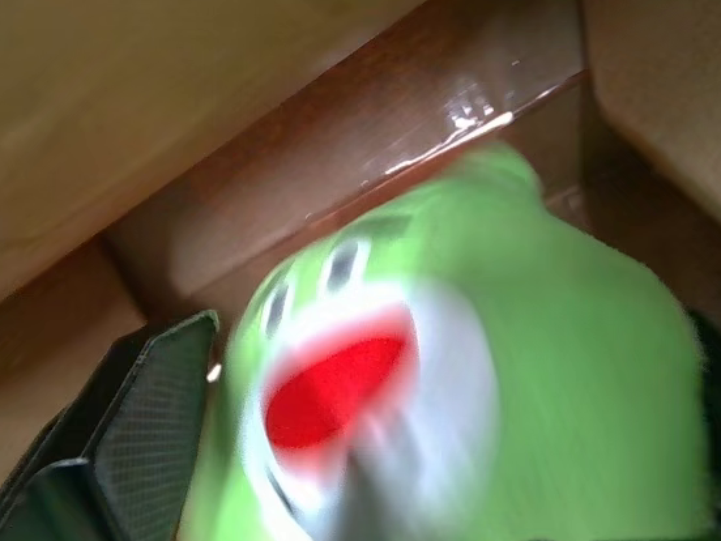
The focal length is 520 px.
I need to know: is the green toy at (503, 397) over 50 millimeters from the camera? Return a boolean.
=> True
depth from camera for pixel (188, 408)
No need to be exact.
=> 85 millimeters
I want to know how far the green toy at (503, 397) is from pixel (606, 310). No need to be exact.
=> 25 millimeters
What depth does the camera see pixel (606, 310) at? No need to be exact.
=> 84 millimeters
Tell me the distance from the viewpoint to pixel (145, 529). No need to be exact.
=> 70 millimeters
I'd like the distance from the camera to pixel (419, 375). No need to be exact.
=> 82 millimeters
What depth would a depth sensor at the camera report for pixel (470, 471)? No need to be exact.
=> 73 millimeters
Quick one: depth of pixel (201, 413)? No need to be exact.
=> 85 millimeters
